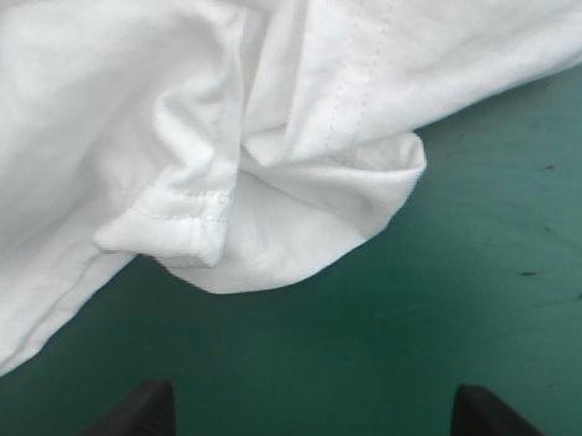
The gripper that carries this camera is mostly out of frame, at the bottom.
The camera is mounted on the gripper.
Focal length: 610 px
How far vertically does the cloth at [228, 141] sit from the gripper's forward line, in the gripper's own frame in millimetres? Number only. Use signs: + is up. +47
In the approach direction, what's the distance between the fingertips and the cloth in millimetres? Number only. 60
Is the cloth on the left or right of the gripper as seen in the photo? left
